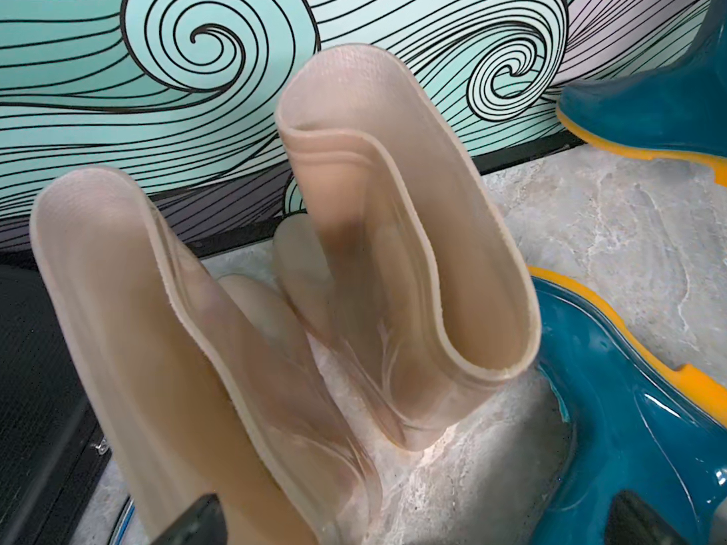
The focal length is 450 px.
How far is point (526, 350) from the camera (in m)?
0.15
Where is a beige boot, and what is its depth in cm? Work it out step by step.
Location: (361, 144)
Endpoints: (283, 92), (496, 390)
Size in the image = √((496 - 283)² + (390 - 92)²) = 366 px
Physical size ≈ 14.3 cm
Distance = focal length × physical size / size in the image = 450 × 14.3 / 366 = 17.6 cm
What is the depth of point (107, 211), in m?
0.18
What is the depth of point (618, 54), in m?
0.52
